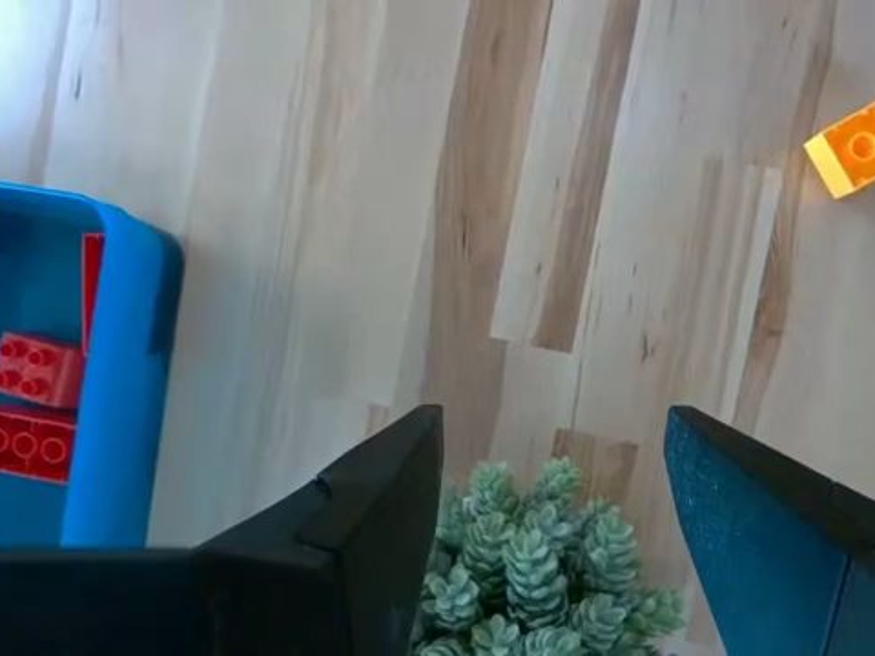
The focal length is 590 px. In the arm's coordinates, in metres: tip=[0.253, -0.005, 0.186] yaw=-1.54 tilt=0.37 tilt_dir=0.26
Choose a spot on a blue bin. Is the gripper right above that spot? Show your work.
Blue bin: pixel (2, 288)
Spot straight below the gripper: (566, 372)
Gap right in the picture ≈ -0.319 m
Gap up in the picture ≈ 0.048 m
Picture right, in the arm's axes = (cos(yaw), sin(yaw)) = (cos(-1.54), sin(-1.54)) = (0.031, -1.000)
Picture up, in the arm's axes = (-sin(yaw), cos(yaw)) = (1.000, 0.031)
Move = gap right × picture right + gap up × picture up = -0.319 × (0.031, -1.000) + 0.048 × (1.000, 0.031) = (0.038, 0.320) m
Goal = tip + move = (0.253, -0.005) + (0.038, 0.320) = (0.291, 0.315) m
Distance to move = √(0.038² + 0.320²) = 0.322 m
Lined up (within 0.02 m)? 0.322 ≥ 0.02, so no
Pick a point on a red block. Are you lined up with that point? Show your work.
Red block: pixel (19, 438)
Spot straight below the gripper: (566, 372)
Gap right in the picture ≈ -0.288 m
Gap up in the picture ≈ -0.033 m
Picture right, in the arm's axes = (cos(yaw), sin(yaw)) = (cos(-1.54), sin(-1.54)) = (0.031, -1.000)
Picture up, in the arm's axes = (-sin(yaw), cos(yaw)) = (1.000, 0.031)
Move = gap right × picture right + gap up × picture up = -0.288 × (0.031, -1.000) + (-0.033) × (1.000, 0.031) = (-0.042, 0.287) m
Goal = tip + move = (0.253, -0.005) + (-0.042, 0.287) = (0.211, 0.282) m
Distance to move = √((-0.042)² + 0.287²) = 0.290 m
Lined up (within 0.02 m)? 0.290 ≥ 0.02, so no
